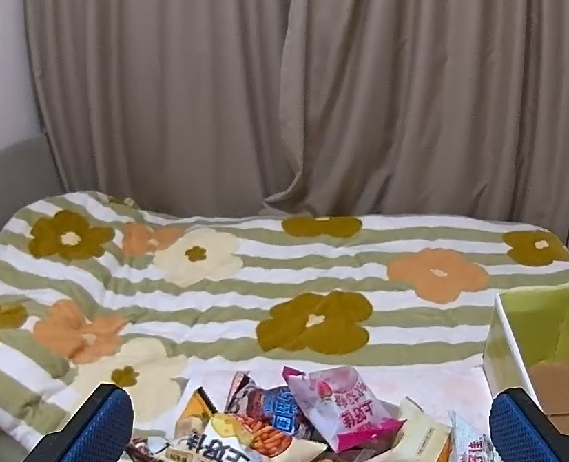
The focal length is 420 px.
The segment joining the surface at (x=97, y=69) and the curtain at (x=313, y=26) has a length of 87cm.
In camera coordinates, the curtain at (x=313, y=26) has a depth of 133cm.
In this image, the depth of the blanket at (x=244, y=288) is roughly 115cm.
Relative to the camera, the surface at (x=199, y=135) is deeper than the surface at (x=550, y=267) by 52cm.
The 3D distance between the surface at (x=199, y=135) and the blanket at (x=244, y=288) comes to 76cm.
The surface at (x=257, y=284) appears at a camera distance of 116cm.
